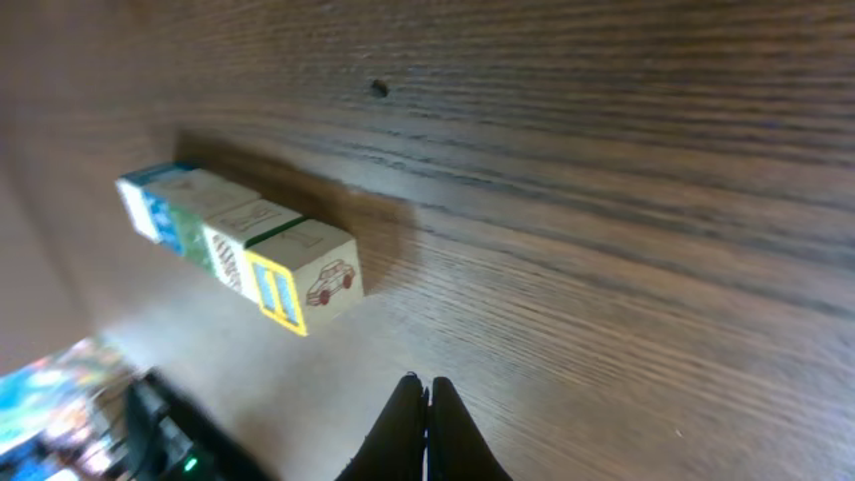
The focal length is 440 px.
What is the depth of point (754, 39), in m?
0.073
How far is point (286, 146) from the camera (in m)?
0.171
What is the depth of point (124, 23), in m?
0.216
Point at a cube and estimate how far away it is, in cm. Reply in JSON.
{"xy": [303, 262], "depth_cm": 15.0}
